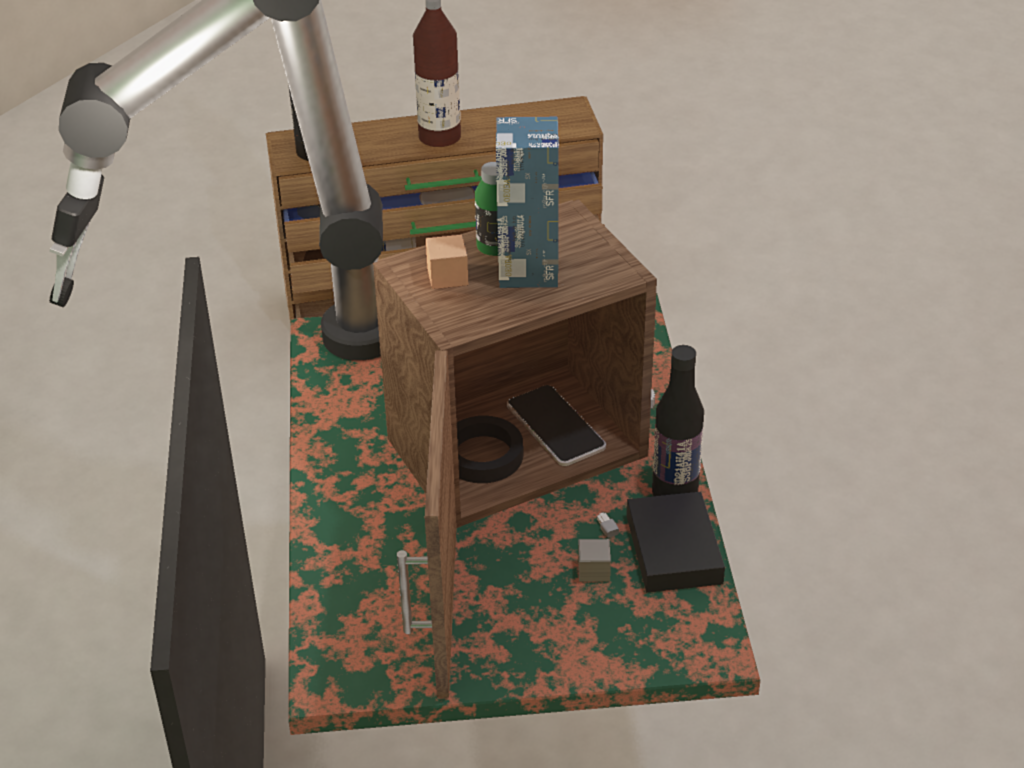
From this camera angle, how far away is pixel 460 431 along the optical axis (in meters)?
2.254

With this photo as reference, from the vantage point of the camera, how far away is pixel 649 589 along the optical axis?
2075 millimetres

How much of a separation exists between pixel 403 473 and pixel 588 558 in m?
0.308

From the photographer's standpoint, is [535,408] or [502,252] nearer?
[502,252]

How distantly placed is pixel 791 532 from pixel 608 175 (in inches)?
49.47

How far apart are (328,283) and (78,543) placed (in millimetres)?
736

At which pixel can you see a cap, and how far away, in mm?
(63, 293), 2358 mm

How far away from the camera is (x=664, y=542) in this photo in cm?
210.0

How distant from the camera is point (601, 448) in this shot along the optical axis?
224.7 cm

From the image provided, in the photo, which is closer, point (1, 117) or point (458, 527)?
point (458, 527)

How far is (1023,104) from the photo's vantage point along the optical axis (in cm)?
437.3

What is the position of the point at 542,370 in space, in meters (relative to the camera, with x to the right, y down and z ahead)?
(0.042, -0.019, 2.363)

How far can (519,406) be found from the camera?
2312mm

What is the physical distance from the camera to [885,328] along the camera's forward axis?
3.680 m

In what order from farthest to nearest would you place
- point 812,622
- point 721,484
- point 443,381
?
point 721,484 → point 812,622 → point 443,381

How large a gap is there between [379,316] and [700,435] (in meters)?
0.430

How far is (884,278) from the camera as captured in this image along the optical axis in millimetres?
3816

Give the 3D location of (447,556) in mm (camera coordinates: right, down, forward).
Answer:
(-73, 196, 1947)

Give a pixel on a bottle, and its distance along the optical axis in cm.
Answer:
(678, 429), 210.6 cm
